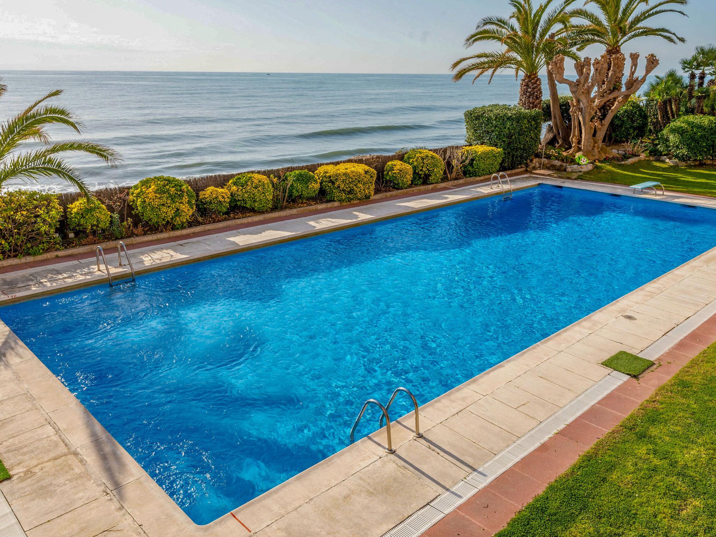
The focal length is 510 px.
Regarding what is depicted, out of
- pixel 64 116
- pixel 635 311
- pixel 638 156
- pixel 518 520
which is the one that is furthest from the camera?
pixel 638 156

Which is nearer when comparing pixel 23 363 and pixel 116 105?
pixel 23 363

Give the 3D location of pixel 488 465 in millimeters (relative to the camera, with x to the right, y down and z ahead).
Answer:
(1460, 2198, 5676)

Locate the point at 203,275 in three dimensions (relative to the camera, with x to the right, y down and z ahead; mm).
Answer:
(-3810, 168, 12531)

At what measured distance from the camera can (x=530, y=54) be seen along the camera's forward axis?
924 inches

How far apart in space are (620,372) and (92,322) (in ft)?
31.5

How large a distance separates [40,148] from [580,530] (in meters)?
48.1

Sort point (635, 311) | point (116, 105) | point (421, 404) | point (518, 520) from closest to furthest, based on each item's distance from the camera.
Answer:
point (518, 520) → point (421, 404) → point (635, 311) → point (116, 105)

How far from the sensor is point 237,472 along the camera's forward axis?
6395 millimetres

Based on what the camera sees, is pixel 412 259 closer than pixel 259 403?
No

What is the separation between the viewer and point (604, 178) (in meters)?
22.2

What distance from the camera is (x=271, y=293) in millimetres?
11719

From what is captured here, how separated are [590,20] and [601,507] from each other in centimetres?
2497

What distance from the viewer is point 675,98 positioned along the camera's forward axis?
2727 centimetres

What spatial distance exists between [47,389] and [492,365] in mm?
6985

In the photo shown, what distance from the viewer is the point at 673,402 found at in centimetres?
673

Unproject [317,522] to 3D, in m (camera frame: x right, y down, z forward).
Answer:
(-0.40, 2.46, 4.93)

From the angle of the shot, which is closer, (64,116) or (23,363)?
(23,363)

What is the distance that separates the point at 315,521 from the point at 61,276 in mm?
9510

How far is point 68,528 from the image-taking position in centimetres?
489

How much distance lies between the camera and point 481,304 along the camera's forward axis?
11141 millimetres

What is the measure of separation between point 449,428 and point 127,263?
941 cm

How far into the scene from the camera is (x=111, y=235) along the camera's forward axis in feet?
46.1
